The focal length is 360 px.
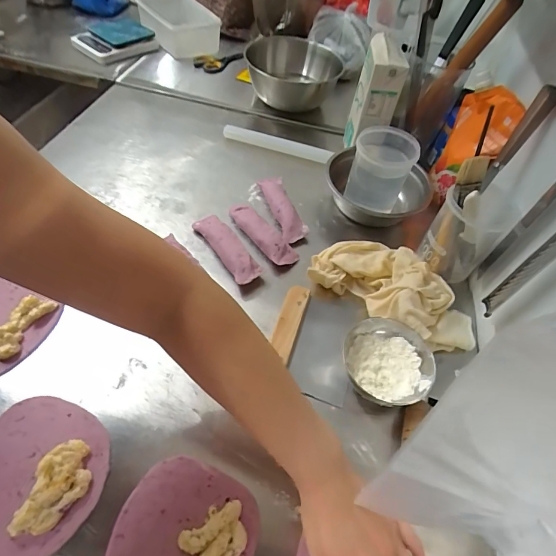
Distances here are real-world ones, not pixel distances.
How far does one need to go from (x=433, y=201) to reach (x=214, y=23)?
0.716m

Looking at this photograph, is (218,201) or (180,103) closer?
(218,201)

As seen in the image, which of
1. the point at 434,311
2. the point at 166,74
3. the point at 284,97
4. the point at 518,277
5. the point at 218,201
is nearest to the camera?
the point at 518,277

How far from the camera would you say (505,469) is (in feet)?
0.871

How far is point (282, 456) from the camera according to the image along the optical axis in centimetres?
31.4

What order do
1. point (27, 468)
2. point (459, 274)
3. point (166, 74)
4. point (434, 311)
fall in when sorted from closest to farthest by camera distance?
point (27, 468) < point (434, 311) < point (459, 274) < point (166, 74)

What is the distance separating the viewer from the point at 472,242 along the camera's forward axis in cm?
51.9

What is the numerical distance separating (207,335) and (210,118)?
2.195 feet

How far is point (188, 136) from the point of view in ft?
2.504

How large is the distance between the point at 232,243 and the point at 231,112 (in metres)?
0.434

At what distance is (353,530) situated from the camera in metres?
0.306

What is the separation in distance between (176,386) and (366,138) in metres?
0.485

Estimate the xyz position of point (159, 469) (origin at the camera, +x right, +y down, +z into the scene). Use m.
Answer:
(-0.126, 0.203, 0.383)

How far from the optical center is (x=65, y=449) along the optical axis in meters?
0.375

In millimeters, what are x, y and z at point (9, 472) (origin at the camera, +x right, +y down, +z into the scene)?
(-276, 200, 372)

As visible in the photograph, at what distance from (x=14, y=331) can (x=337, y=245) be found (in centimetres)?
44.8

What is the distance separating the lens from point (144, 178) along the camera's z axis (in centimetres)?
65.8

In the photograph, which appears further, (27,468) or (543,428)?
(27,468)

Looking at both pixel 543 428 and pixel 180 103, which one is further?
pixel 180 103

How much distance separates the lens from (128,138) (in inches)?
28.59

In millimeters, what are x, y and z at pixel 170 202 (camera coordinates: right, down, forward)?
(-187, -132, 630)

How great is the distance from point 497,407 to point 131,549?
1.148ft

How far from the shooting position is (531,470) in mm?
258
